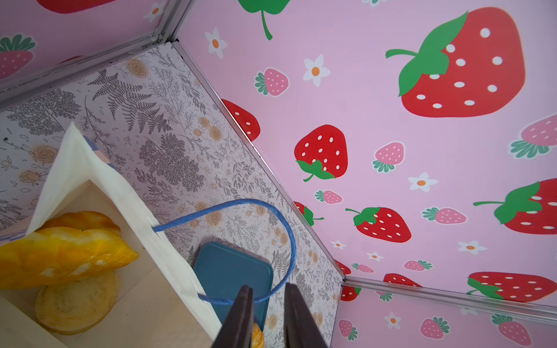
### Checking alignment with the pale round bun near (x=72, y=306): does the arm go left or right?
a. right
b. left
b.

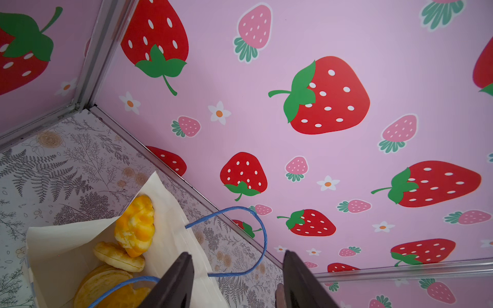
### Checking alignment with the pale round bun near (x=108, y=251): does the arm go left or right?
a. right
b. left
b.

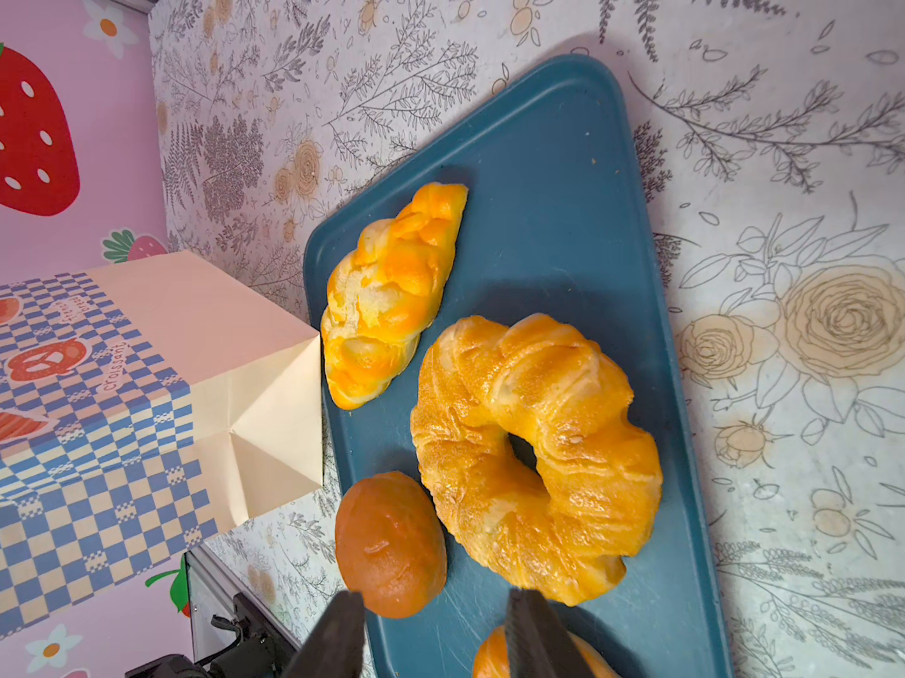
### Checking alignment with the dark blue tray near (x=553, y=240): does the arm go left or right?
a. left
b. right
b.

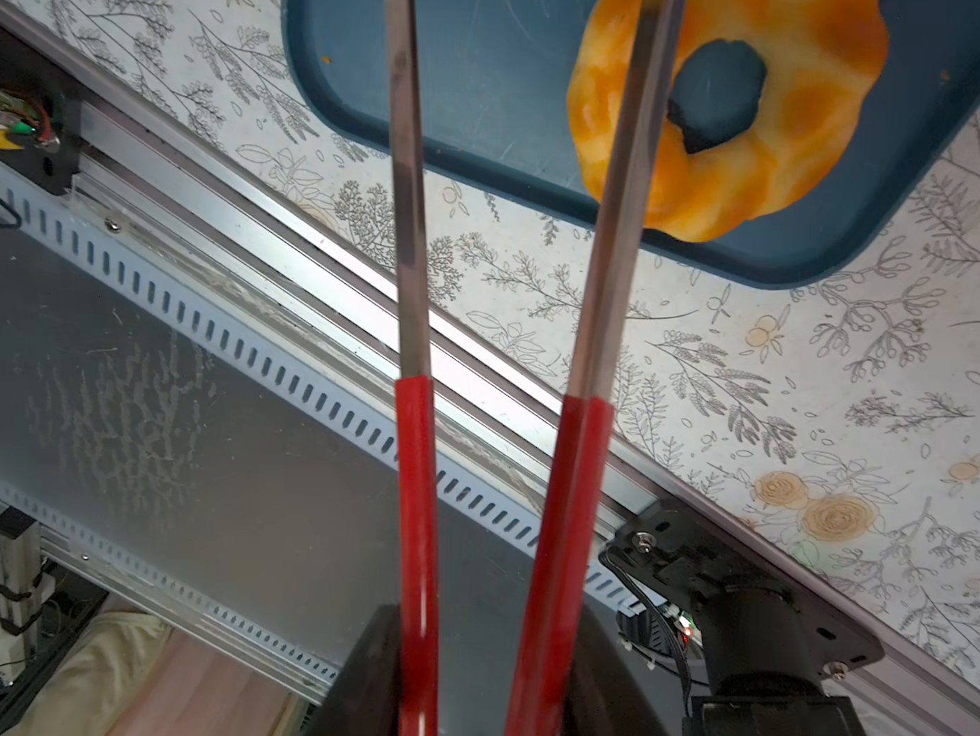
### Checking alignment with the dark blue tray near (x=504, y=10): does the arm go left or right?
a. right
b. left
a.

